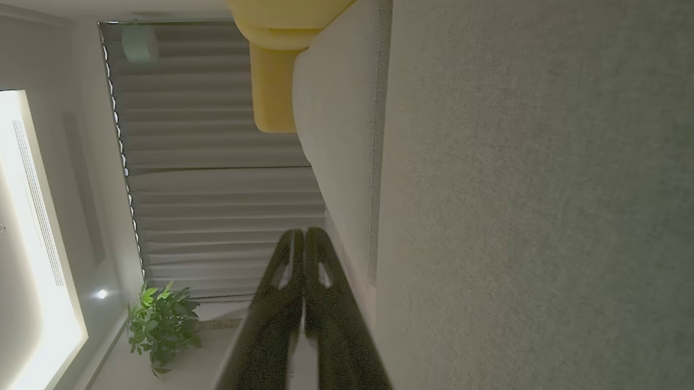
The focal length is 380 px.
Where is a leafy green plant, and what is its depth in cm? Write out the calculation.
Position in the image: (163, 324)
Endpoints: (161, 288), (166, 372)
Span in pixels = √((166 − 161)² + (372 − 288)²) = 84 px
True span ≈ 78.8 cm
Distance = focal length × true span ÷ span in pixels = 380 × 78.8 ÷ 84 = 356.5 cm
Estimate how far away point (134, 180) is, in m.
3.966
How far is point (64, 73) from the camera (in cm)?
331.4
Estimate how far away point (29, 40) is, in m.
2.846
